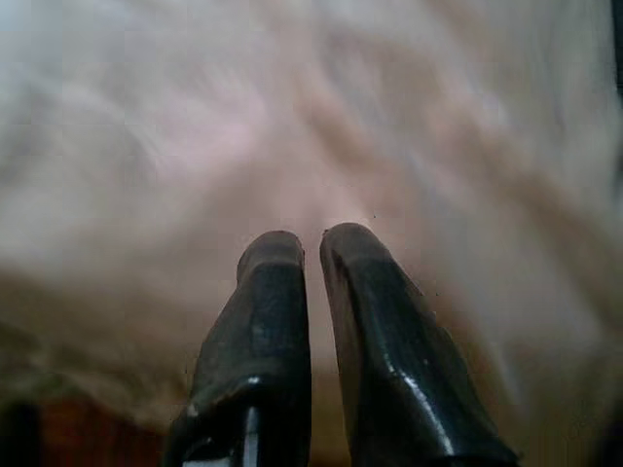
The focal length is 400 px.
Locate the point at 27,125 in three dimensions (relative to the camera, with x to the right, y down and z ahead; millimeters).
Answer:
(-126, -47, 174)

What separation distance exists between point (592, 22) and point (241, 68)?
22.3cm

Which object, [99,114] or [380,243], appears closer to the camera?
[380,243]

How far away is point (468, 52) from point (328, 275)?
182 millimetres

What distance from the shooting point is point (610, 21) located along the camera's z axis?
0.251 m

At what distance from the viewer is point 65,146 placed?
0.564 ft

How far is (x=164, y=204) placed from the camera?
0.552 ft

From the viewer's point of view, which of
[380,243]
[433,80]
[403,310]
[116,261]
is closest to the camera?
[403,310]

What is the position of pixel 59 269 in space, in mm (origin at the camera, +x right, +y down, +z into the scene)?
(-105, 16, 163)

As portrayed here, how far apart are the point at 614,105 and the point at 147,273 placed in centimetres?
26.8

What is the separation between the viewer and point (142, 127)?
0.177 m

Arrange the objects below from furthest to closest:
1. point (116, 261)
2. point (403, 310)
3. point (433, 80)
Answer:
1. point (433, 80)
2. point (116, 261)
3. point (403, 310)

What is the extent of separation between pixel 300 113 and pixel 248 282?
5.06 inches

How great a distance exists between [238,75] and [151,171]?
0.061m

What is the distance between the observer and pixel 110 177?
17.0 cm

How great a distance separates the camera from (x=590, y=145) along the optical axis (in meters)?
0.207

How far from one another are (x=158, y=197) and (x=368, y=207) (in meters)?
0.090

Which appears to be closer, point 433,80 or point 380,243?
point 380,243

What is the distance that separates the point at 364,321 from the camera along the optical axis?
6.2 cm

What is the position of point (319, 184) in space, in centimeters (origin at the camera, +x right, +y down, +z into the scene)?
(0.4, -2.0, 17.1)

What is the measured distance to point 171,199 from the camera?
169 mm

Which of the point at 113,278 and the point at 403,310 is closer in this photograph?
the point at 403,310

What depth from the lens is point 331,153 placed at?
0.174 metres
